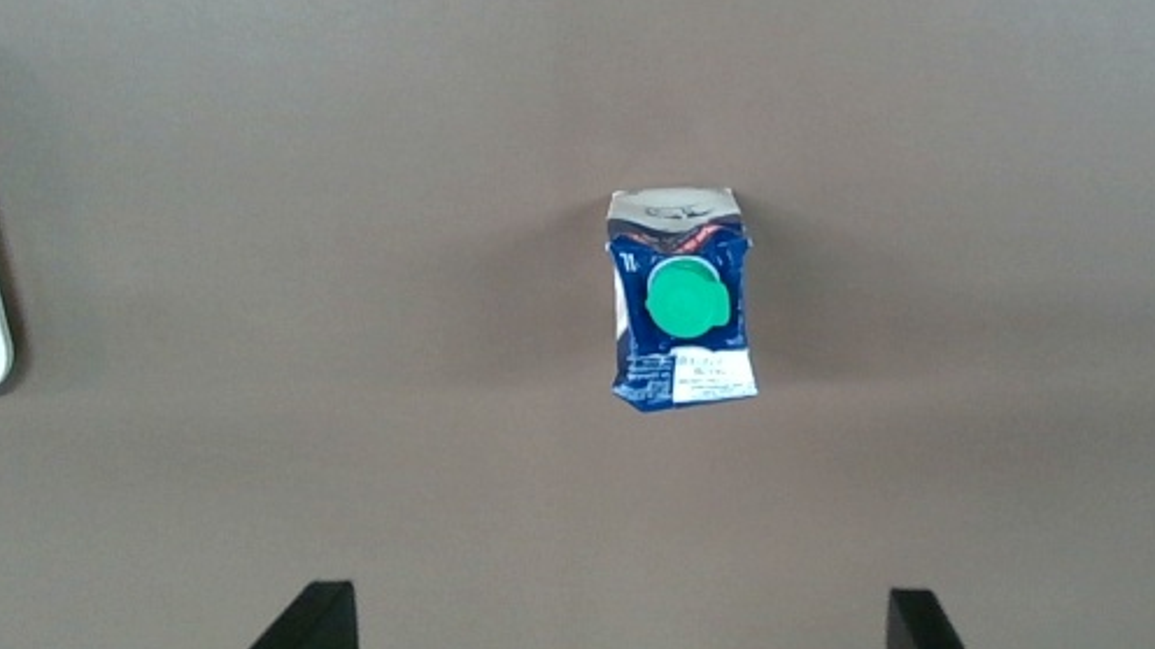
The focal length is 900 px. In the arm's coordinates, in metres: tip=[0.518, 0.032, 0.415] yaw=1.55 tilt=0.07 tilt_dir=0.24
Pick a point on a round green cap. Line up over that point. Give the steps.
Round green cap: at (688, 301)
Spot straight below the gripper: (650, 325)
Gap right in the picture ~ 0.016 m
Gap up in the picture ~ 0.011 m
Picture right, in the arm's axes = (cos(yaw), sin(yaw)) = (cos(1.55), sin(1.55)) = (0.021, 1.000)
Picture up, in the arm's axes = (-sin(yaw), cos(yaw)) = (-1.000, 0.021)
Move = gap right * picture right + gap up * picture up = 0.016 * (0.021, 1.000) + 0.011 * (-1.000, 0.021) = (-0.011, 0.016) m
Target = tip + move = (0.518, 0.032) + (-0.011, 0.016) = (0.507, 0.048) m
Length of the move = sqrt((-0.011)**2 + 0.016**2) = 0.019 m
Lined up already (within 0.02 m)? 0.019 < 0.02, so yes
